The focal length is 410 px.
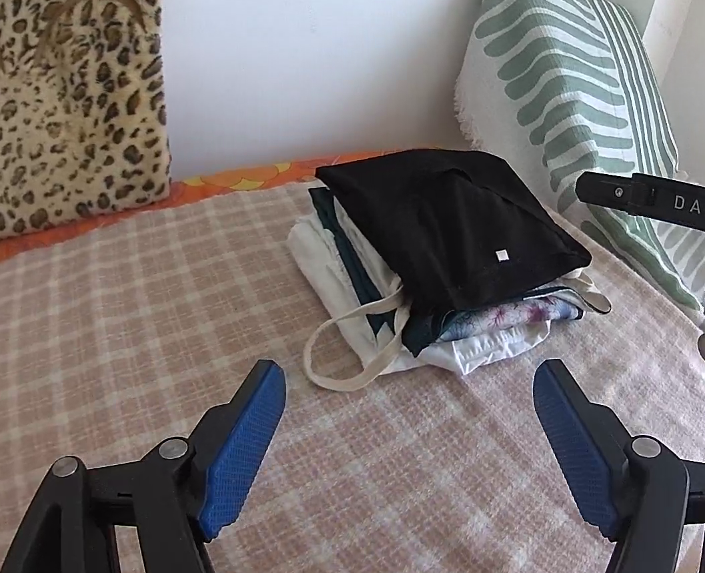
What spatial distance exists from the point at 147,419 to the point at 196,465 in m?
0.23

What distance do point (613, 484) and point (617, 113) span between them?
82.6 cm

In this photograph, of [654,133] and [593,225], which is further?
[654,133]

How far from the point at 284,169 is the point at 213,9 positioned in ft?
0.82

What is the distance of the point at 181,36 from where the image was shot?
16.87 inches

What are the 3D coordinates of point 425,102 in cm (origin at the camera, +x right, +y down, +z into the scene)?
(12.9, -33.9, 69.6)

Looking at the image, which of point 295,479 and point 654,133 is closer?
point 295,479

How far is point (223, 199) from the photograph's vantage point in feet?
1.52

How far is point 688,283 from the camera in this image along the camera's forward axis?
1.875 ft

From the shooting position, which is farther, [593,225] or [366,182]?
[593,225]

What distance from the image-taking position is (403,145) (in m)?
0.74

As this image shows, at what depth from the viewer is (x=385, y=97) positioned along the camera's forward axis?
653mm

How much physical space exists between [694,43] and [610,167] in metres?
0.72

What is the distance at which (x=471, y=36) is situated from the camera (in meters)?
0.61

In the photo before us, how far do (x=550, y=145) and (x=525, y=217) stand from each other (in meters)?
0.30

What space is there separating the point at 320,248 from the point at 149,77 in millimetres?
285

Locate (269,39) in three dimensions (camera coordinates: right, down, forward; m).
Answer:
(-0.128, -0.342, 0.497)

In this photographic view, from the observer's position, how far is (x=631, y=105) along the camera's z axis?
25.96 inches

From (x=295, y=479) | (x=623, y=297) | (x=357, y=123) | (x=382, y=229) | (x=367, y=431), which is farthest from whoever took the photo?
(x=357, y=123)

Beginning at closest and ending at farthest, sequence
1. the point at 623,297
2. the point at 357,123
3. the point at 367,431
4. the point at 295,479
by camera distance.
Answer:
1. the point at 295,479
2. the point at 367,431
3. the point at 623,297
4. the point at 357,123

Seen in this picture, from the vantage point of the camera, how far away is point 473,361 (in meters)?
0.32

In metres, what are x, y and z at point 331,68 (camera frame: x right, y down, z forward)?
(-0.042, -0.334, 0.573)

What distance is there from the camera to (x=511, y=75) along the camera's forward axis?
0.59 m
